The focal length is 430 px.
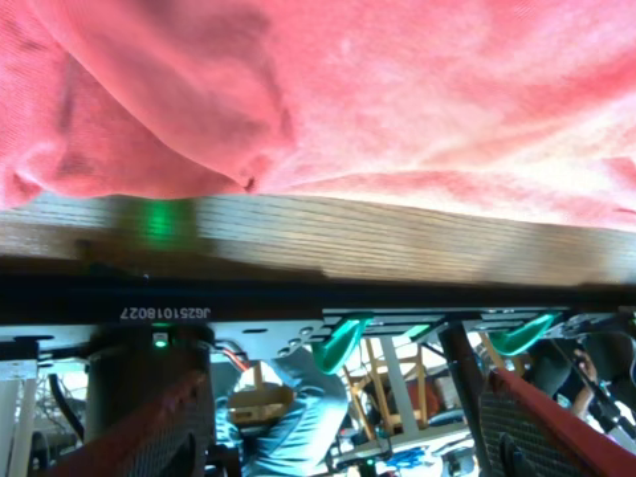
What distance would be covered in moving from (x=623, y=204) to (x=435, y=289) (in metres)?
0.145

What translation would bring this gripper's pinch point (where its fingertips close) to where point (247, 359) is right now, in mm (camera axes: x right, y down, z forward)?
(-48, 39, 167)

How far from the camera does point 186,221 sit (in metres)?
0.206

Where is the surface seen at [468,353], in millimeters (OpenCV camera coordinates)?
(127, 97, 356)

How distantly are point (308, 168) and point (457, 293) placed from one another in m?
0.226

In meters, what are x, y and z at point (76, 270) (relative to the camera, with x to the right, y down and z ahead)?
(-0.120, 0.016, 0.221)

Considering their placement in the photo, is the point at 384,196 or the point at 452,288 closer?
the point at 384,196

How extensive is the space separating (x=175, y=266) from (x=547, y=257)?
28.8 centimetres

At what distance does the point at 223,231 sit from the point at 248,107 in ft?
0.267

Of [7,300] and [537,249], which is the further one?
[537,249]

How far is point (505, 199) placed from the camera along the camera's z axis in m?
0.237

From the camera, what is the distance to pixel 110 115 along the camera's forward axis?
0.485ft

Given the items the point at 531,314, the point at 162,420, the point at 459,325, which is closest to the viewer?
the point at 162,420

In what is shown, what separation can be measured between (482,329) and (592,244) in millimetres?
122

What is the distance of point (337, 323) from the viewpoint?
30.5cm

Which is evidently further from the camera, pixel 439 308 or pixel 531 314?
pixel 531 314

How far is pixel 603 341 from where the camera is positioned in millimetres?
476

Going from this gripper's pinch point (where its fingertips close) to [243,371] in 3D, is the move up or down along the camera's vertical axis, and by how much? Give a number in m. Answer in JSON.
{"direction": "down", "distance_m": 0.049}

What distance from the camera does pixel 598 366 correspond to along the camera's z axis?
0.479 meters

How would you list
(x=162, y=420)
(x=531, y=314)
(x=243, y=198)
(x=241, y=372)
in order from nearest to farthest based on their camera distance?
1. (x=162, y=420)
2. (x=243, y=198)
3. (x=241, y=372)
4. (x=531, y=314)

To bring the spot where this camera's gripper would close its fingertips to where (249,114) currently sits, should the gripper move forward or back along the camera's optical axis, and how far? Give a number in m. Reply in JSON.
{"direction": "forward", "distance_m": 0.059}

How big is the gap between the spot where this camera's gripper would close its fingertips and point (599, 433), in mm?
50

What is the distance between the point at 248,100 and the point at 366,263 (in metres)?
0.157

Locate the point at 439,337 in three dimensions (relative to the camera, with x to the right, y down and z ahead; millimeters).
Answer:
(107, 87, 372)

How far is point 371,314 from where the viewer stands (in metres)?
0.309

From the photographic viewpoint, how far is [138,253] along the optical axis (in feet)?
0.724

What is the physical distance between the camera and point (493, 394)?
3.45 inches
